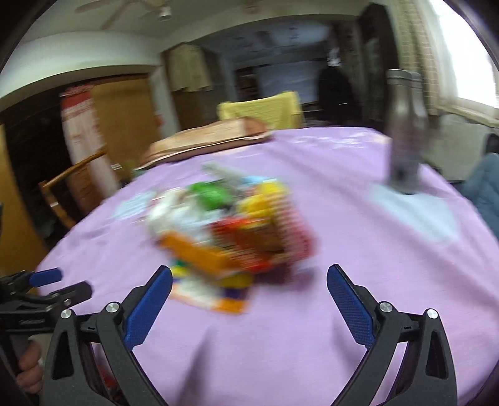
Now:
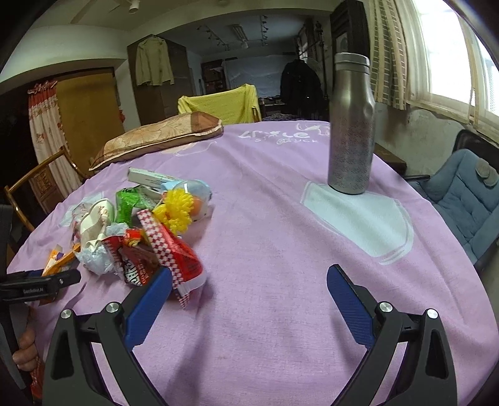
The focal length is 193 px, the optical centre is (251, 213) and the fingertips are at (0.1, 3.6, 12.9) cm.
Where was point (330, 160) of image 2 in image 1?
[386, 163]
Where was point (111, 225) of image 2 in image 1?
[194, 214]
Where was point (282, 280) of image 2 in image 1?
[370, 263]
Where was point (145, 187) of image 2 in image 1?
[227, 181]
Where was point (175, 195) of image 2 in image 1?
[267, 187]
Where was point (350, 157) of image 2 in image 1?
[406, 161]
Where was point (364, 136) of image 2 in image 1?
[414, 143]
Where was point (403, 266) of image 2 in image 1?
[454, 250]
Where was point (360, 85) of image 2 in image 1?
[410, 99]
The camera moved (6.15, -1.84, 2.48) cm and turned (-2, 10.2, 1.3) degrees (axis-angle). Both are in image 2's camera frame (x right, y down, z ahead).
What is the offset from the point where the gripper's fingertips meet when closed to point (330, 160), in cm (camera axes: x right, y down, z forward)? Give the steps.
Match in image 1: (386, 163)
Lens distortion: too large to triangulate
Depth by eye ≈ 26.0 cm
Right of the camera ≈ 11.6 cm
Down from the camera ≈ -7.9 cm
Offset = (right, down, depth) - fingertips = (11.6, -7.9, 26.0) - (0.1, 3.6, 12.9) = (11.5, -11.5, 13.1) cm
If I closed now, would that point be between the fingertips? no
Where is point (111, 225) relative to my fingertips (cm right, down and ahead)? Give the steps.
Match in image 1: (194, 214)
Lens distortion: too large to triangulate
Depth by eye ≈ 17.7 cm
Right of the camera ≈ -15.9 cm
Down from the camera ≈ 1.3 cm
Offset = (right, down, depth) - fingertips = (-15.9, 1.3, 17.7) - (0.1, 3.6, 12.9) = (-16.0, -2.3, 4.8) cm
If I closed now, would that point be between the fingertips? no
